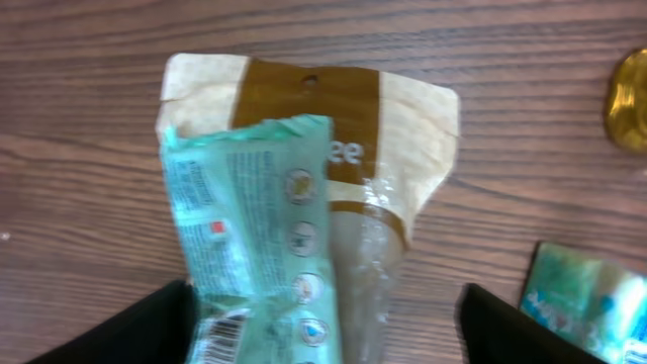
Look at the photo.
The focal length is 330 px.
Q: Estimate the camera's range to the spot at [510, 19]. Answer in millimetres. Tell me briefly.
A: Depth: 177 millimetres.
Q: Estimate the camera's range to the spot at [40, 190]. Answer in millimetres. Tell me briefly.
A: Depth: 191 millimetres.
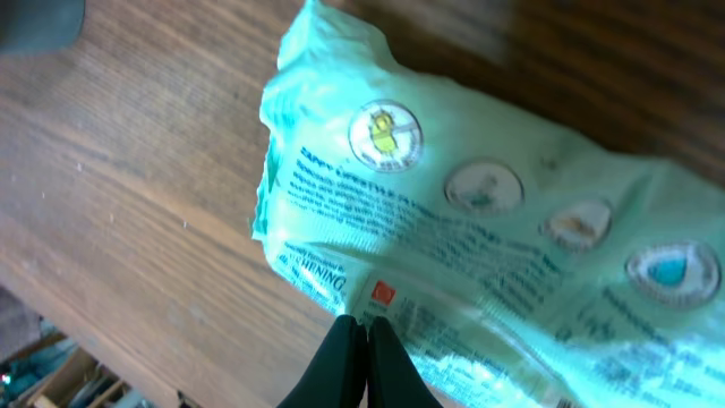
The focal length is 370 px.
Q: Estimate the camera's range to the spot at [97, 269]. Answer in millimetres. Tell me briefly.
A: Depth: 233 millimetres.
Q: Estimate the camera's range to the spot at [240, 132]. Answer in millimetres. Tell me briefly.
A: Depth: 122 millimetres.
